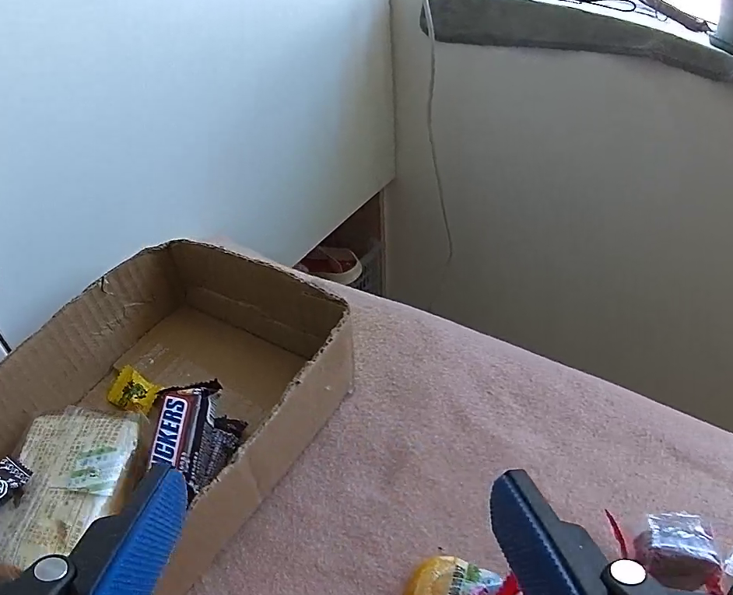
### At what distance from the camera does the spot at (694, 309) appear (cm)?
Close to 58.4 cm.

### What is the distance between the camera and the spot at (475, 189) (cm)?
Somewhere near 69.0 cm.

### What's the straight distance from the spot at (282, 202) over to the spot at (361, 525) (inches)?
approx 16.1 in

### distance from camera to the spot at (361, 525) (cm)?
Looks like 22.2 cm.

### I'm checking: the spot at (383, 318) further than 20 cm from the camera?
Yes.

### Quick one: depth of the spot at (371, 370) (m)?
Roughly 0.302 m from the viewpoint.

